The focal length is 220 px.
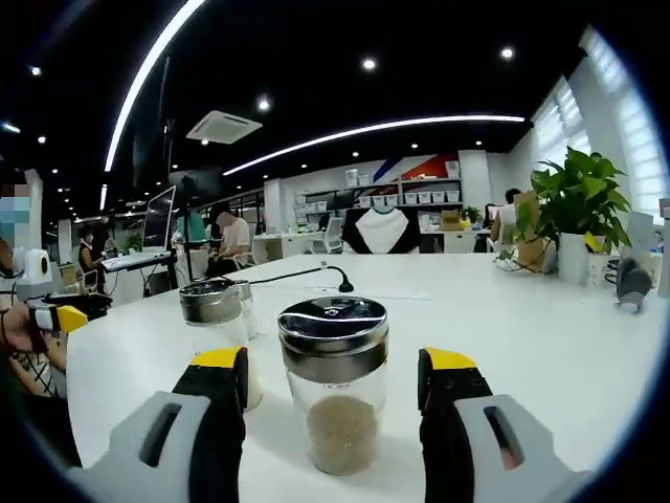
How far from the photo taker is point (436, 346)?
0.251 m

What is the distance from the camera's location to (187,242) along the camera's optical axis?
1614 mm

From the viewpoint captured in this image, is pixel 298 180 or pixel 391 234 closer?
pixel 391 234

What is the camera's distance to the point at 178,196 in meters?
1.637

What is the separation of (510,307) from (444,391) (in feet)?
1.260

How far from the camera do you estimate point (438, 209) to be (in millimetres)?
4304

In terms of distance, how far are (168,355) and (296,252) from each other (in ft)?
11.129

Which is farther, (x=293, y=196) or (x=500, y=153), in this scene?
(x=293, y=196)

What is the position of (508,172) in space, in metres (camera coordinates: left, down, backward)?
(-3.975, -1.796, -3.602)

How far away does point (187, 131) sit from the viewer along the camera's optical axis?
8.110 feet

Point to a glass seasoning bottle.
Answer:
(335,386)

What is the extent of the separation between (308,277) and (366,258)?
38.4 cm

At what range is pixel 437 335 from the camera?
278mm

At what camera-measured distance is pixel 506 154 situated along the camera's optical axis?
11.729 feet

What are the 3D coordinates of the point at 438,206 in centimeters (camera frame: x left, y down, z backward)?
(-224.6, -95.3, -428.6)

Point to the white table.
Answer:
(545, 345)

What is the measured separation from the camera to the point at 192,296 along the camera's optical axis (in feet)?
0.462

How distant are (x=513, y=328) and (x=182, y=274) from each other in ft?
7.381

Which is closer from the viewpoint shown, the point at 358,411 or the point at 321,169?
the point at 358,411
